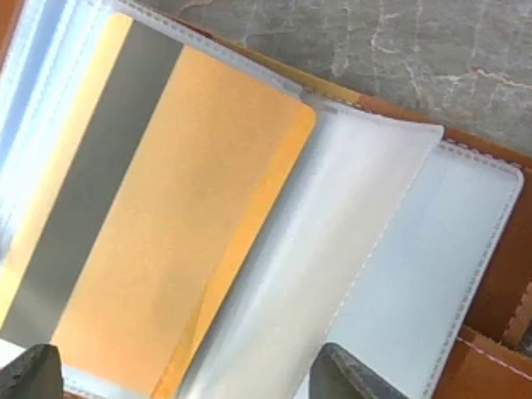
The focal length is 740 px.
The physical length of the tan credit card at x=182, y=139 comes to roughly 8.2 centimeters.
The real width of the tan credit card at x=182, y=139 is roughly 5.1 centimeters.
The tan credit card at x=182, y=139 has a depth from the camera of 16.9 centimeters.
